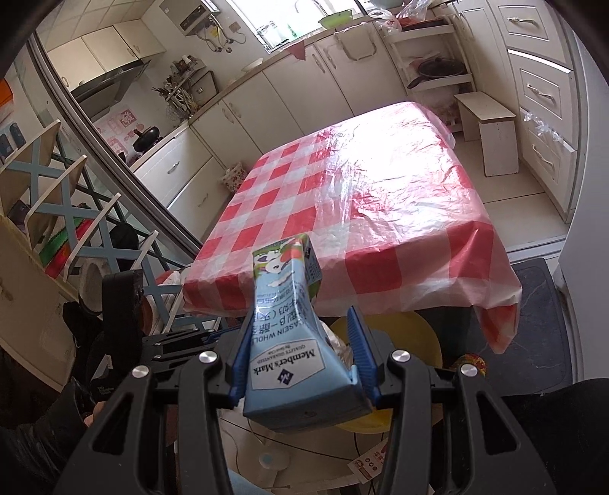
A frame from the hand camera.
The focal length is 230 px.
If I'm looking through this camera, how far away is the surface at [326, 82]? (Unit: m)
1.12
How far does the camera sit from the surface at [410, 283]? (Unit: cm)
22
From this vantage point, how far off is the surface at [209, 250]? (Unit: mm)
450
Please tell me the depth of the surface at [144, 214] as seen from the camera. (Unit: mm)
651
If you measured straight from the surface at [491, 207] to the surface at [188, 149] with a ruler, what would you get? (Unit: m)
1.86
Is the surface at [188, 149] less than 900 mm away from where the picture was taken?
no
